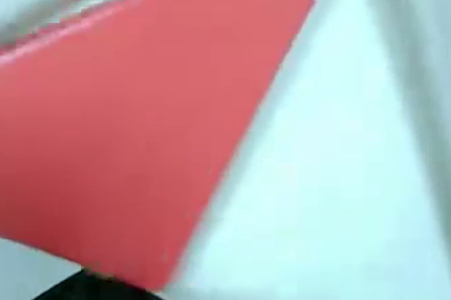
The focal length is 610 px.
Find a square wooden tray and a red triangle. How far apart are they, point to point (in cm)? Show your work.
Square wooden tray: at (448, 54), depth ≈ 10.7 cm
Red triangle: at (104, 135), depth ≈ 11.7 cm
Gap in the image plane ≈ 6.2 cm
Depth gap = 11.7 - 10.7 = 1.0 cm
Distance = √(gap in the image plane² + depth gap²) = √(6.2² + 1.0²) = 6.3 cm
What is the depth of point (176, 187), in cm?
12.2
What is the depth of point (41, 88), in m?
0.112
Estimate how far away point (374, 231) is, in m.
0.126
